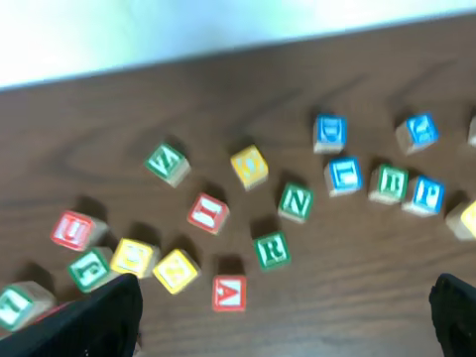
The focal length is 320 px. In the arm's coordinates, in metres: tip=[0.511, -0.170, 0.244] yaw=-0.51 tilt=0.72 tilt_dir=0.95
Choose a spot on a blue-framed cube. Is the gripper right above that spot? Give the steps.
Blue-framed cube: pixel (344, 177)
Going straight down, the gripper lands at: (258, 271)
Gap right in the picture ≈ 0.084 m
Gap up in the picture ≈ 0.095 m
Picture right, in the arm's axes = (cos(yaw), sin(yaw)) = (cos(-0.51), sin(-0.51)) = (0.873, -0.488)
Picture up, in the arm's axes = (-sin(yaw), cos(yaw)) = (0.488, 0.873)
Move = gap right × picture right + gap up × picture up = 0.084 × (0.873, -0.488) + 0.095 × (0.488, 0.873) = (0.120, 0.042) m
New position = tip + move = (0.511, -0.170) + (0.120, 0.042) = (0.631, -0.128) m
Length of the move = √(0.120² + 0.042²) = 0.127 m
Lined up (within 0.02 m)? 0.127 ≥ 0.02, so no
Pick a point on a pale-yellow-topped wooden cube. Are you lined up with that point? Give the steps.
Pale-yellow-topped wooden cube: pixel (135, 258)
Going straight down, the gripper lands at: (258, 271)
Gap right in the picture ≈ -0.116 m
Gap up in the picture ≈ 0.011 m
Picture right, in the arm's axes = (cos(yaw), sin(yaw)) = (cos(-0.51), sin(-0.51)) = (0.873, -0.488)
Picture up, in the arm's axes = (-sin(yaw), cos(yaw)) = (0.488, 0.873)
Move = gap right × picture right + gap up × picture up = -0.116 × (0.873, -0.488) + 0.011 × (0.488, 0.873) = (-0.096, 0.066) m
New position = tip + move = (0.511, -0.170) + (-0.096, 0.066) = (0.415, -0.104) m
Length of the move = √((-0.096)² + 0.066²) = 0.116 m
Lined up (within 0.02 m)? 0.116 ≥ 0.02, so no
